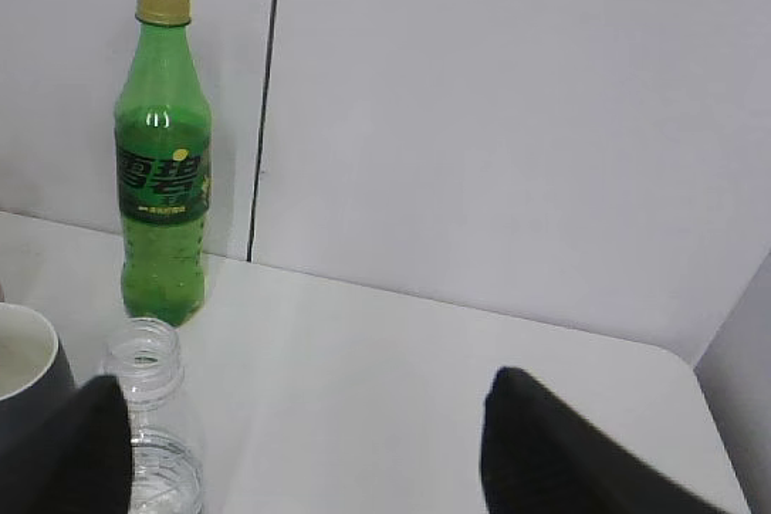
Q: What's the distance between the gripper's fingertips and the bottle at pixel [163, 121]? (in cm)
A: 35.4
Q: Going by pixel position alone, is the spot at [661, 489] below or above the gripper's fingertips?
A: below
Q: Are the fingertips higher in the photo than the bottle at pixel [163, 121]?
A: no
